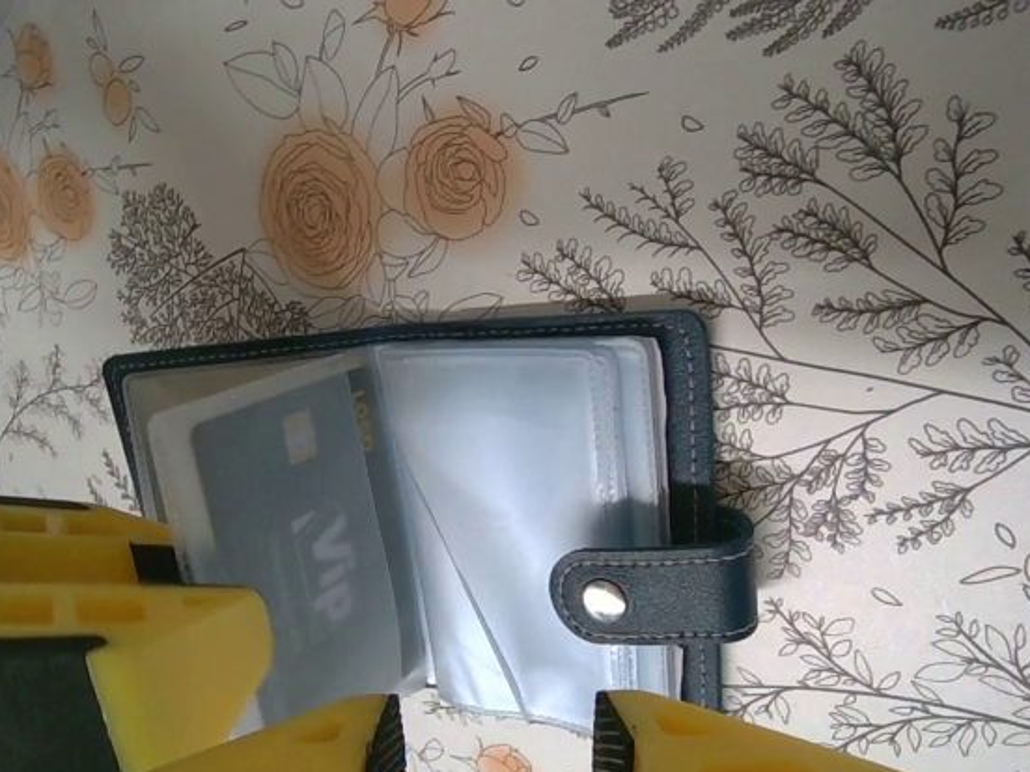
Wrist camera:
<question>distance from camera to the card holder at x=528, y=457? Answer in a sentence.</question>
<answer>The z-distance from the camera to the card holder at x=528, y=457 is 6.4 in.</answer>
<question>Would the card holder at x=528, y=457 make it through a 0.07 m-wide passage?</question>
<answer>No</answer>
